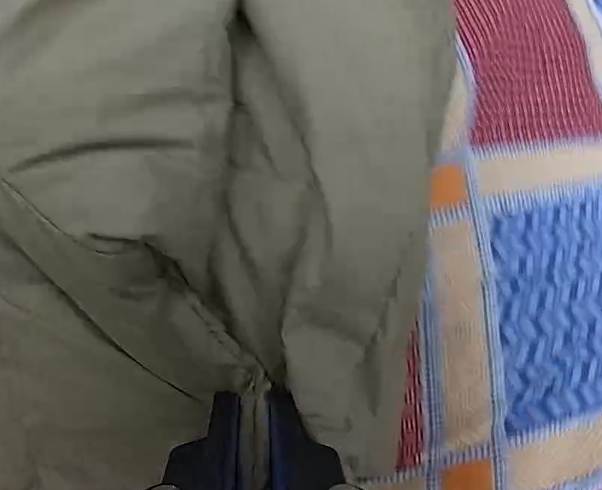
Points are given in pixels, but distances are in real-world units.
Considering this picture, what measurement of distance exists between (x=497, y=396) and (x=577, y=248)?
0.074m

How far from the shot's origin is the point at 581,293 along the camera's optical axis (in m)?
0.166

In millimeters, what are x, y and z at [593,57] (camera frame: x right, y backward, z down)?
(172, -213, -112)

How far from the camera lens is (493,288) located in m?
0.173

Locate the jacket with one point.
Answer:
(39, 156)

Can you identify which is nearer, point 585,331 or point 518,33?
point 585,331

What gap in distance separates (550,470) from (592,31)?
0.805 feet

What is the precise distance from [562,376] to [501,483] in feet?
0.154

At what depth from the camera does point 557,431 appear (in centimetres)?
14.4

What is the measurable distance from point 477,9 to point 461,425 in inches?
7.76

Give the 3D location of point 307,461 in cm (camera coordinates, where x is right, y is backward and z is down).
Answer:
(0.2, -8.3, 4.2)

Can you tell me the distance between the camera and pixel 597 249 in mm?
174

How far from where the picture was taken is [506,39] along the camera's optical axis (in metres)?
0.203

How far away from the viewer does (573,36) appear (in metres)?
0.214

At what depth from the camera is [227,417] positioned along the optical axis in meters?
0.095

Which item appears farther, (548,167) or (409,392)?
(548,167)

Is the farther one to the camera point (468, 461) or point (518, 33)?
point (518, 33)

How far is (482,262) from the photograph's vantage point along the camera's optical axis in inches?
6.98
